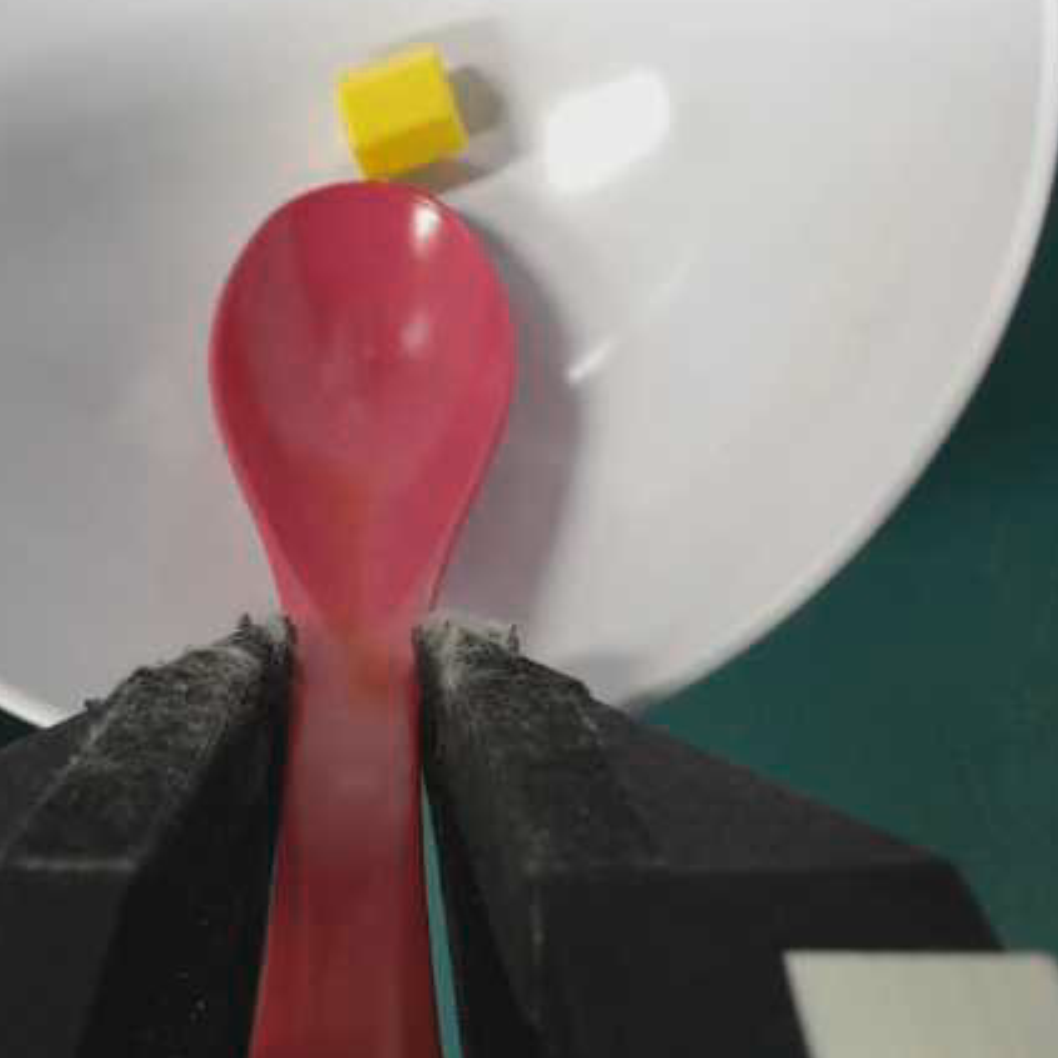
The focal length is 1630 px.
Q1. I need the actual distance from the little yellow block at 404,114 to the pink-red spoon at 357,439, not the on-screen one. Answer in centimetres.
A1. 5

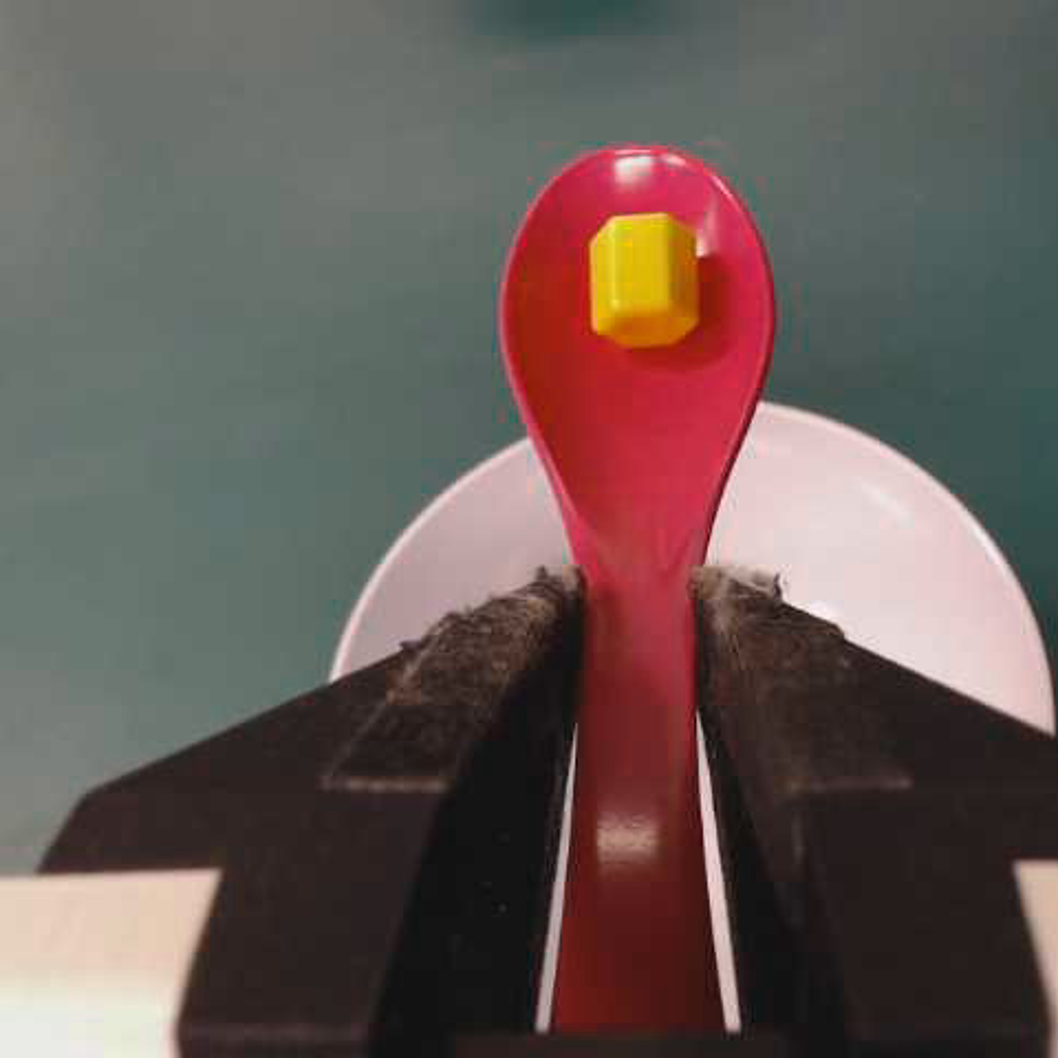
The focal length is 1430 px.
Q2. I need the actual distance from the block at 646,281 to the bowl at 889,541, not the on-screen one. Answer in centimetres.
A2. 20

